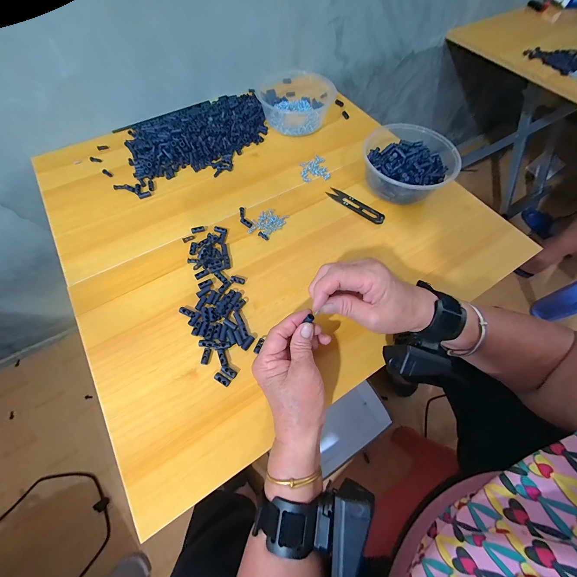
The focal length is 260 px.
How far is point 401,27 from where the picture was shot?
1.893ft

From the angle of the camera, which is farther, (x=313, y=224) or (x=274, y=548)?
(x=313, y=224)

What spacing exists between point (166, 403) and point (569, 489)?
0.33 m

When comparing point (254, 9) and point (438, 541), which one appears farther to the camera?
point (254, 9)

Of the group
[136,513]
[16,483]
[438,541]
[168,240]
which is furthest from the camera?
[16,483]

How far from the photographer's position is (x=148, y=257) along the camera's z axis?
0.34m

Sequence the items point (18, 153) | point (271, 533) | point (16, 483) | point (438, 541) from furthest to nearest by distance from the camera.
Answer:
1. point (16, 483)
2. point (18, 153)
3. point (271, 533)
4. point (438, 541)

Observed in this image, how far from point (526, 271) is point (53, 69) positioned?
1201 millimetres

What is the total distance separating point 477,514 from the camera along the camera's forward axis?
18.5cm

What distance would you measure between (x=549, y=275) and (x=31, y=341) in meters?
1.54

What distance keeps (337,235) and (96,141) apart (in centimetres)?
44.3

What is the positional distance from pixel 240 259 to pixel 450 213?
0.33 m

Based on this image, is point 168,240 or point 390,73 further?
point 390,73

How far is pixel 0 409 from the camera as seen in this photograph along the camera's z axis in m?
0.66

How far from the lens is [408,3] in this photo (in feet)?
1.78

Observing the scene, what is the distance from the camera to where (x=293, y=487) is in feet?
0.68

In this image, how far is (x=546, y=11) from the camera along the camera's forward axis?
63.3cm

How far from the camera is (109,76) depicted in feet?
1.33

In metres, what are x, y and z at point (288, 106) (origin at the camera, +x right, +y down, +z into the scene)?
(0.000, -0.346, 0.490)

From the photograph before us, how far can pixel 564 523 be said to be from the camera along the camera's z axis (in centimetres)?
15.9

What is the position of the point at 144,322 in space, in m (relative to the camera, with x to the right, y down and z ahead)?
(-0.173, 0.040, 0.308)

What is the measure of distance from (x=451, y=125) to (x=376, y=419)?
1024 mm

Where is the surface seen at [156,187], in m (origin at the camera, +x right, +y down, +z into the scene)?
(-0.208, -0.158, 0.404)
